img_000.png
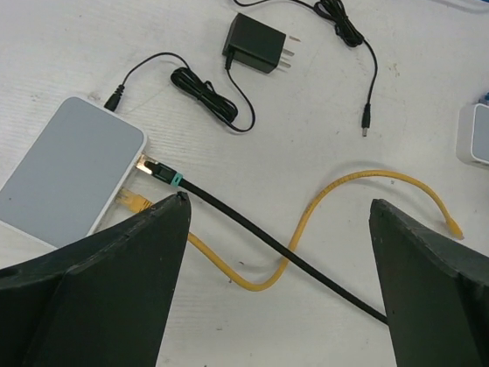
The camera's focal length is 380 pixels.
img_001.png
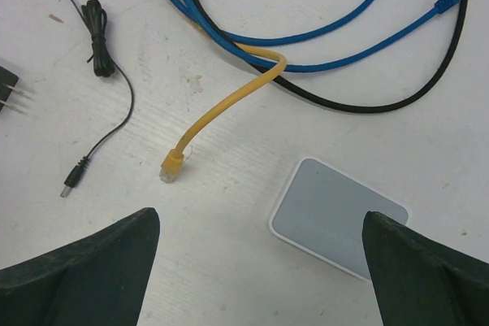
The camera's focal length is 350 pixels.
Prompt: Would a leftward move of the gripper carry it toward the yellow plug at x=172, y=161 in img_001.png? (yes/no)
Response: yes

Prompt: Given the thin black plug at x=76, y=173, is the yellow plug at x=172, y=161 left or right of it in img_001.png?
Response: right

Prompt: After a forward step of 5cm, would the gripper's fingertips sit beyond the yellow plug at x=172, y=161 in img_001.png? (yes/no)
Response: no

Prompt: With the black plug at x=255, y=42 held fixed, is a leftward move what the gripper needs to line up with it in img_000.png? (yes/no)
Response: yes

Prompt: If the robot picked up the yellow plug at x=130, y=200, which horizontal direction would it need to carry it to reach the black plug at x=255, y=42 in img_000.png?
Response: right

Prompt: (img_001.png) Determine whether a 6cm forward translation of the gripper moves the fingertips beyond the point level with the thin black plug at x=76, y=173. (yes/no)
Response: no

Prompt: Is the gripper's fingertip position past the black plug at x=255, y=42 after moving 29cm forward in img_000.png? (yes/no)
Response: yes

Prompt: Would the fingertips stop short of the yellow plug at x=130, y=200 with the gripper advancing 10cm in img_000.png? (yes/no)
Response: no

